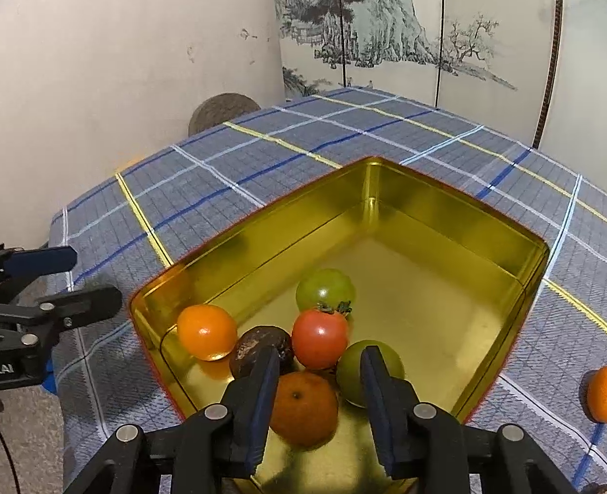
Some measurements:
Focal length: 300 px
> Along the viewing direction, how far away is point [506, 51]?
Estimated at 59.6 centimeters.
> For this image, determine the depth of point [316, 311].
Depth: 15.7 centimeters.
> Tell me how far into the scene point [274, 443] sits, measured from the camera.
Roughly 13.9 centimeters.
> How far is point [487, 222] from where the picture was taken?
20.3 centimeters, roughly.
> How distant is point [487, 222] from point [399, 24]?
Just about 116.0 centimeters.
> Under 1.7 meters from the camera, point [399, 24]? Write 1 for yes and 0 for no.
1
